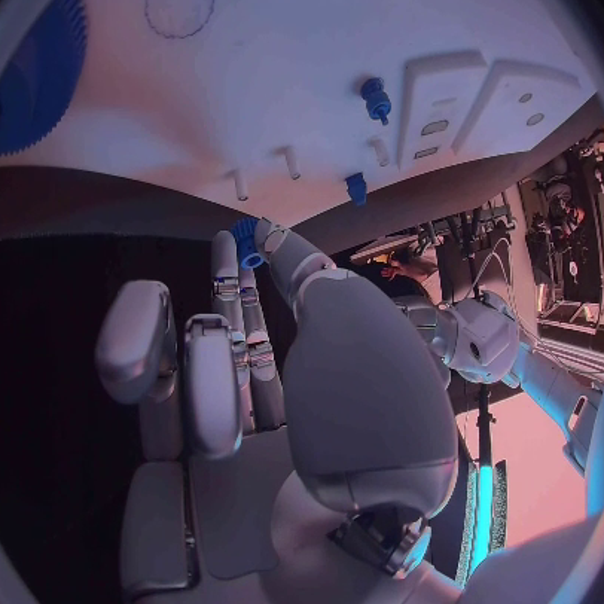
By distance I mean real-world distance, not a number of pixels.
point-to-point distance the spot at pixel x=165, y=156–the spot at pixel x=397, y=198: 13 in
point-to-point distance the spot at pixel x=168, y=180–the spot at pixel x=223, y=200: 2 in
point-to-point distance the spot at pixel x=409, y=180–the spot at pixel x=182, y=189: 11 in
